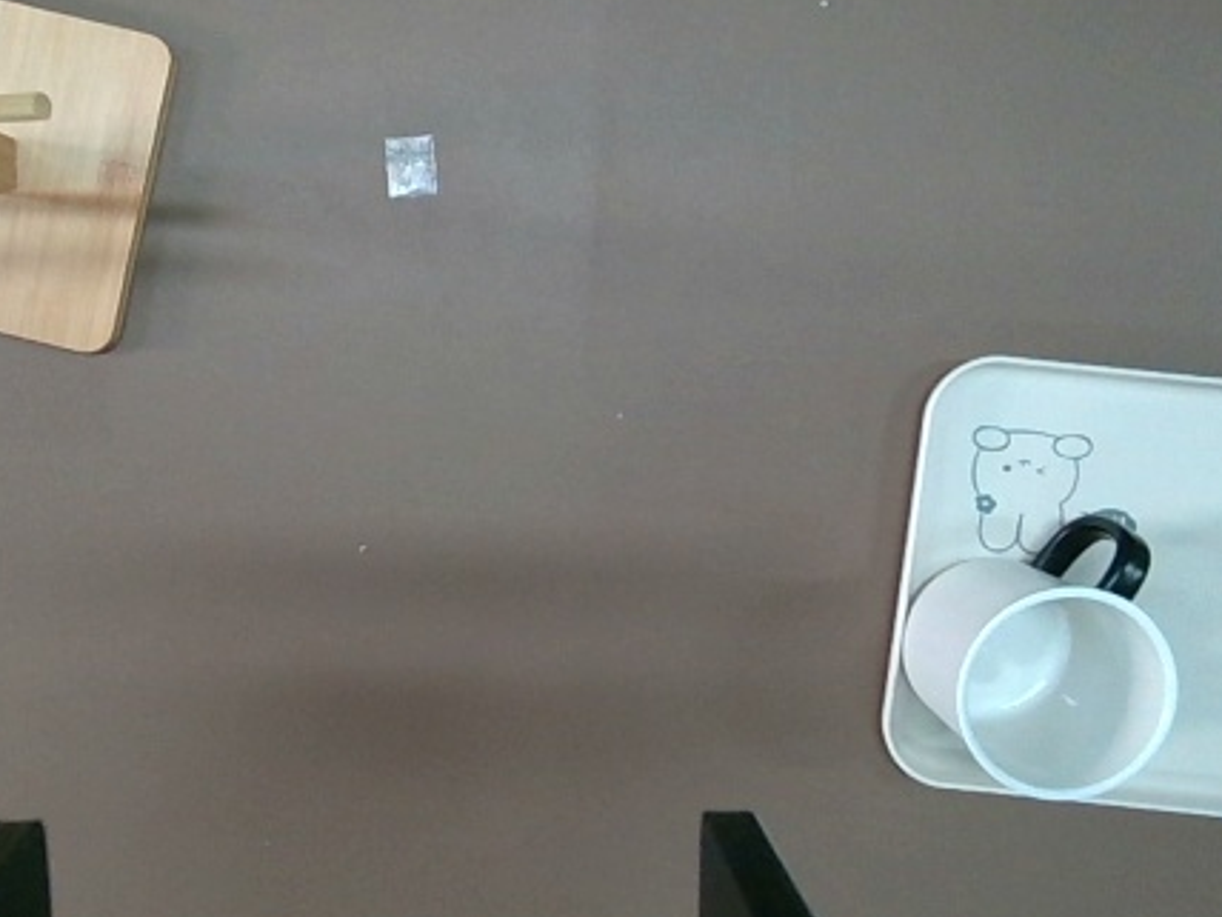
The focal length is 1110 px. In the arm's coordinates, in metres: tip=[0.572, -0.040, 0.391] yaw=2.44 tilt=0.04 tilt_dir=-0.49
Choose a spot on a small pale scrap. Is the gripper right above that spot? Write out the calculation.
Small pale scrap: at (406, 152)
Where the gripper would land: (465, 470)
Offset right in the picture ≈ -0.026 m
Offset up in the picture ≈ 0.158 m
Picture right, in the arm's axes = (cos(yaw), sin(yaw)) = (cos(2.44), sin(2.44)) = (-0.764, 0.645)
Picture up, in the arm's axes = (-sin(yaw), cos(yaw)) = (-0.645, -0.764)
Move = offset right * picture right + offset up * picture up = -0.026 * (-0.764, 0.645) + 0.158 * (-0.645, -0.764) = (-0.082, -0.137) m
Target = tip + move = (0.572, -0.040) + (-0.082, -0.137) = (0.490, -0.177) m
Length of the move = sqrt((-0.082)^2 + (-0.137)^2) = 0.160 m
Lined up (within 0.02 m)? 0.160 >= 0.02, so no
